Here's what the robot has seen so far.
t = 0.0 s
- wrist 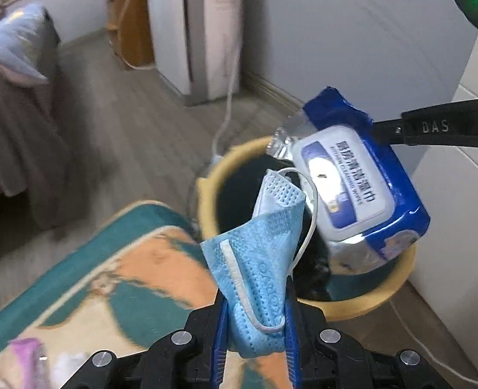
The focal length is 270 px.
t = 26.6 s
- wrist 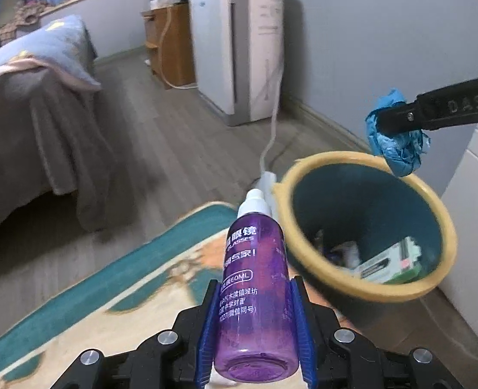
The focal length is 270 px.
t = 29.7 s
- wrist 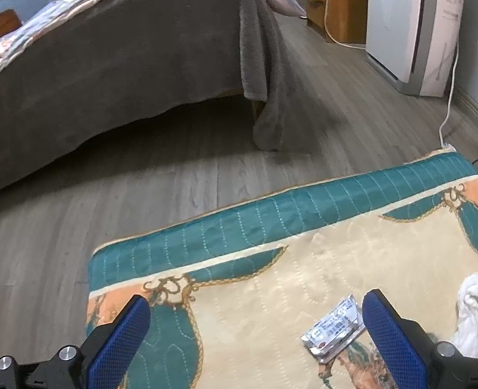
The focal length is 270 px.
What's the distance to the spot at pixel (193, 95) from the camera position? The z-distance from the camera to the spot at pixel (193, 95) is 61.4 cm.
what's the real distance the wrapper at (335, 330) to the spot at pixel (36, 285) Taking depth into account, the wrapper at (335, 330) and the spot at pixel (36, 285) are 72.2 cm apart.
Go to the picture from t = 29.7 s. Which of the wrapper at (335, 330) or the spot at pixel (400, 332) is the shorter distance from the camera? Depth-wise, of the wrapper at (335, 330) and the spot at pixel (400, 332), the nearer is the spot at pixel (400, 332).
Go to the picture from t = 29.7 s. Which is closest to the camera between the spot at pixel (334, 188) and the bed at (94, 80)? In the depth comparison of the spot at pixel (334, 188) and the bed at (94, 80), the closer one is the spot at pixel (334, 188).
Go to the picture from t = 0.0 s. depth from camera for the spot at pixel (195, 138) The estimated depth of the spot at pixel (195, 138) from the camera is 81.0 cm.
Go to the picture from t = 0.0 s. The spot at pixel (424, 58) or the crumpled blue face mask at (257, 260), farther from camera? In terms of distance to the camera, between the spot at pixel (424, 58) and the crumpled blue face mask at (257, 260) the larger belongs to the spot at pixel (424, 58).
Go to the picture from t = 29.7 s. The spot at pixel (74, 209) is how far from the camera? The spot at pixel (74, 209) lies at roughly 67.3 cm from the camera.
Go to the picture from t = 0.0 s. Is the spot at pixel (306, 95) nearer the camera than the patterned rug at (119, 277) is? No.
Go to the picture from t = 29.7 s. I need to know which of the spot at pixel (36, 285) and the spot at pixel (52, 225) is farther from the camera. Measured from the camera, the farther of the spot at pixel (36, 285) and the spot at pixel (52, 225) is the spot at pixel (52, 225).
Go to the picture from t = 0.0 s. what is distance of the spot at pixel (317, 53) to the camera The camera sees the spot at pixel (317, 53) at a depth of 66.5 cm.
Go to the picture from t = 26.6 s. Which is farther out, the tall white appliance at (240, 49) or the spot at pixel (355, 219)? Given the tall white appliance at (240, 49) and the spot at pixel (355, 219), the farther one from the lens is the tall white appliance at (240, 49).
